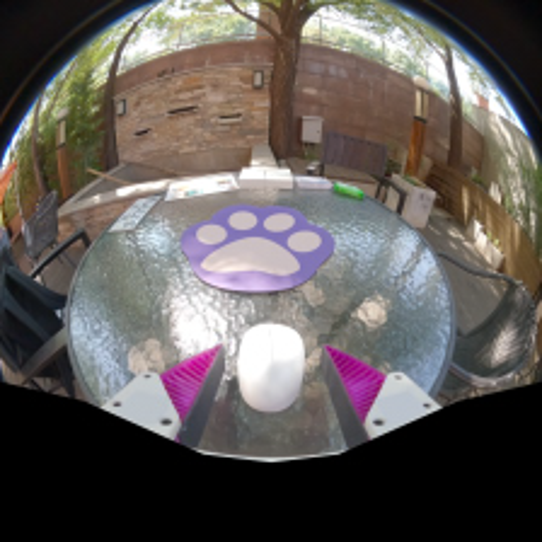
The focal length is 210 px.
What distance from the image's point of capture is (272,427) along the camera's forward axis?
157 millimetres

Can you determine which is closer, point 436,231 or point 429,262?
point 429,262

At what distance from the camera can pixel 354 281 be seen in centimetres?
30.4

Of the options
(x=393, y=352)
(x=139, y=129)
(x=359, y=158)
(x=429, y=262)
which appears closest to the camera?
(x=393, y=352)

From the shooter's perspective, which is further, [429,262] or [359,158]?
[359,158]

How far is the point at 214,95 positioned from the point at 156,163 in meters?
1.445

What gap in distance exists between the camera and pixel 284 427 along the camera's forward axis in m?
0.157

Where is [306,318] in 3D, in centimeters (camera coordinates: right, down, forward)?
(4.3, 5.9, 25.5)

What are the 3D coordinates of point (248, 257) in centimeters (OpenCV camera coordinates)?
(-3.7, -2.0, 33.3)

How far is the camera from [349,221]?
44.4 cm

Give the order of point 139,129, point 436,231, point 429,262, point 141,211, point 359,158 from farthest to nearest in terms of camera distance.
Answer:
point 139,129 > point 436,231 > point 359,158 > point 141,211 > point 429,262

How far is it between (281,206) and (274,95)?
2852 mm

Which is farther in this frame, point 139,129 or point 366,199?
point 139,129

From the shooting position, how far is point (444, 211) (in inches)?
106.99

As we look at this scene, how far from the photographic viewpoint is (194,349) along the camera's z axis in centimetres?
21.5

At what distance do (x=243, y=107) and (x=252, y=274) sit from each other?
10.271ft

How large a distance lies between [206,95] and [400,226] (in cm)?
319.1

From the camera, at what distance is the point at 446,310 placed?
254 millimetres

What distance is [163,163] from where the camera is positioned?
109.74 inches

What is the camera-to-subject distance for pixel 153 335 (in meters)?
0.222

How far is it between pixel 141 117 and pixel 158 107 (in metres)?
0.339

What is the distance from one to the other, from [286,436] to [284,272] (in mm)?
222

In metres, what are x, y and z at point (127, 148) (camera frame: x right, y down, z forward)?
(-2.443, -2.055, 2.465)
